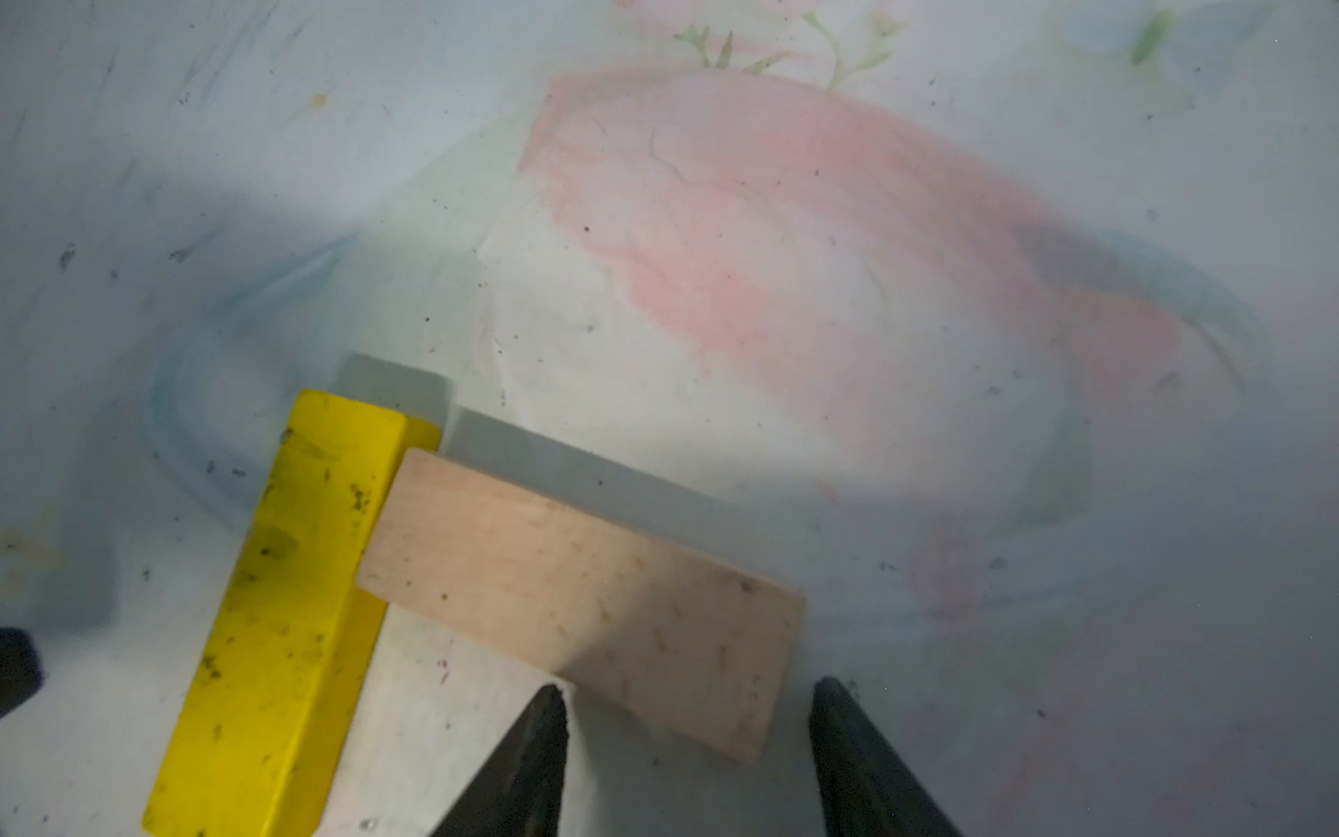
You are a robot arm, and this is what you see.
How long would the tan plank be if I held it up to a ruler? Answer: ~88 millimeters
